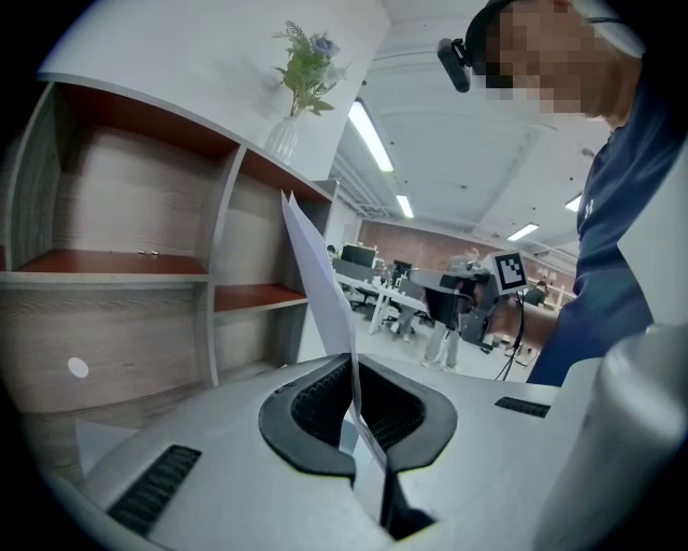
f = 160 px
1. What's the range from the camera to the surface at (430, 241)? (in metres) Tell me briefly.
The surface at (430, 241) appears at a camera distance of 4.293 m.
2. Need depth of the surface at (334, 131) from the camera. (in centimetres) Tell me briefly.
The camera is separated from the surface at (334, 131) by 47.3 cm.
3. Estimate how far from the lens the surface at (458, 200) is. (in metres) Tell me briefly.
The distance between the lens and the surface at (458, 200) is 2.808 m.
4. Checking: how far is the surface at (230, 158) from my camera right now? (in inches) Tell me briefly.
From the lens, the surface at (230, 158) is about 7.5 in away.
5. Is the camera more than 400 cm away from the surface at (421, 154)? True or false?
False.
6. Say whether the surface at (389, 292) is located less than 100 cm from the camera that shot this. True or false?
False.
